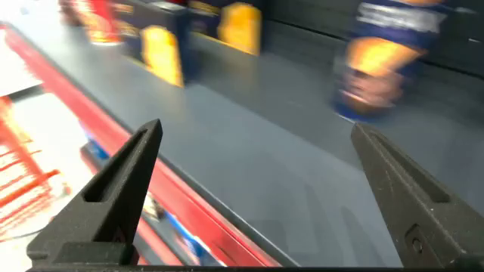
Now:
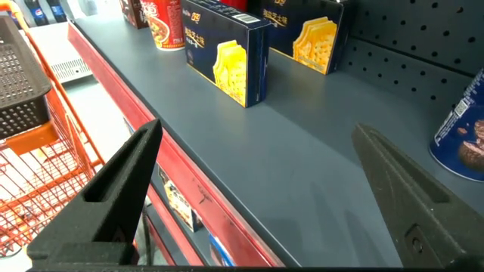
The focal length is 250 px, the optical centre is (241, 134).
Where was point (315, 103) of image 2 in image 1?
[244, 80]
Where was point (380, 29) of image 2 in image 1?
[293, 11]
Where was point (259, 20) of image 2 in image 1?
[184, 7]
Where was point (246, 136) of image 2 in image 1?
[182, 111]
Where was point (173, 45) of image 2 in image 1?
[111, 39]
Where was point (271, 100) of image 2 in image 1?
[204, 79]
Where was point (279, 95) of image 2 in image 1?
[213, 75]
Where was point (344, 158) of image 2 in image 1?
[266, 120]
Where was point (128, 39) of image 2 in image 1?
[68, 36]
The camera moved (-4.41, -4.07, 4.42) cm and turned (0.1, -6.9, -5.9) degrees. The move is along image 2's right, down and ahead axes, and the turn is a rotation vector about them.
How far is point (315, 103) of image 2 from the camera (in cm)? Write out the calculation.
In image 1: (244, 80)
Lens distortion: small
With the camera's turn undone = (244, 80) rotated by (-0.1, 6.9, 5.9) degrees = (280, 82)
Disparity in x = 280 − 315 = -35 px
Pixels from centre = 280 − 241 = 39 px
Depth = (focal length × move right − pixels from centre × move ahead) / disparity = (250 × (-4.41) − 39 × 4.42) / (-35) = (-1102.5 − 172.38) / (-35) = -1274.88 / (-35) = 36.4 cm
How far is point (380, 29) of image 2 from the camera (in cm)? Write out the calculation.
In image 1: (293, 11)
Lens distortion: small
With the camera's turn undone = (293, 11) rotated by (-0.1, 6.9, 5.9) degrees = (338, 15)
Disparity in x = 338 − 380 = -42 px
Pixels from centre = 338 − 241 = 97 px
Depth = (focal length × move right − pixels from centre × move ahead) / disparity = (250 × (-4.41) − 97 × 4.42) / (-42) = (-1102.5 − 428.74) / (-42) = -1531.24 / (-42) = 36.5 cm
